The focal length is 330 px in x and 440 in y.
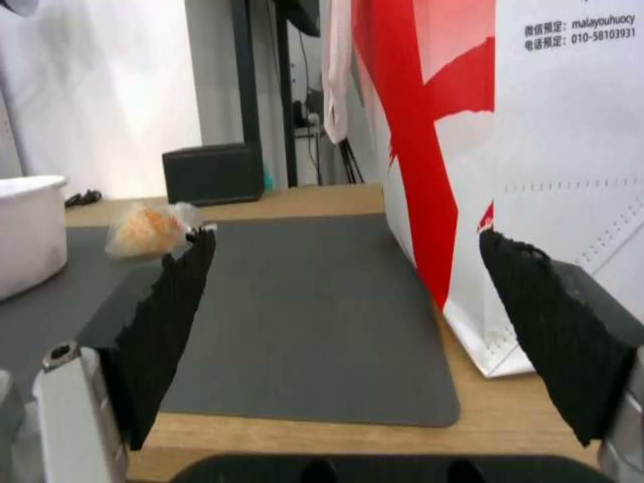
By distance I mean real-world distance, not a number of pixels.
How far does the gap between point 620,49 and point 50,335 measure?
1.565 ft

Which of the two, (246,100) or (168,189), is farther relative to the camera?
(246,100)

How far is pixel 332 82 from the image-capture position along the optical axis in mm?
272

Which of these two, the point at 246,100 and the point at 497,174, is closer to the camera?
the point at 497,174

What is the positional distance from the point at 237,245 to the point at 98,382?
401 millimetres

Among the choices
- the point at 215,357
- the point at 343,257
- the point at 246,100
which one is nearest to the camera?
the point at 215,357

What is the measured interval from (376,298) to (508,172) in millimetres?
146

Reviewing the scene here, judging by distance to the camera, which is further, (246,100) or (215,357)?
(246,100)

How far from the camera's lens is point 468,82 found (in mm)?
200

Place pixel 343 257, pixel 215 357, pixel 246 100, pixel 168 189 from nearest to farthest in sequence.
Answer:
pixel 215 357 < pixel 343 257 < pixel 168 189 < pixel 246 100

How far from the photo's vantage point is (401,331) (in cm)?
26.1

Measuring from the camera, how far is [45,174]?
0.922 metres

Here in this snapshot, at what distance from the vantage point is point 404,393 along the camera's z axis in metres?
0.205

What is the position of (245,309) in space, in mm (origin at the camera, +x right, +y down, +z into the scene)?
(-73, 48, 306)

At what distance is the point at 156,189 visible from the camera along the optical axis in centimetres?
88.9

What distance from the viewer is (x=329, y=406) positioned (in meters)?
0.200

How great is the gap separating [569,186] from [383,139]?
140 millimetres

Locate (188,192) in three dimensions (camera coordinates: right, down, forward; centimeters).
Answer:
(-29.9, -8.1, 71.7)

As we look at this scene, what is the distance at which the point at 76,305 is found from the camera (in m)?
0.366

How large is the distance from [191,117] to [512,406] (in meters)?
0.844

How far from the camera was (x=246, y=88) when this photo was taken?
91.5 cm

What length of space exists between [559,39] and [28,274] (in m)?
0.538

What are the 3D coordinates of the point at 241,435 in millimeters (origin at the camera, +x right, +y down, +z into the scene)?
(-47, 83, 186)
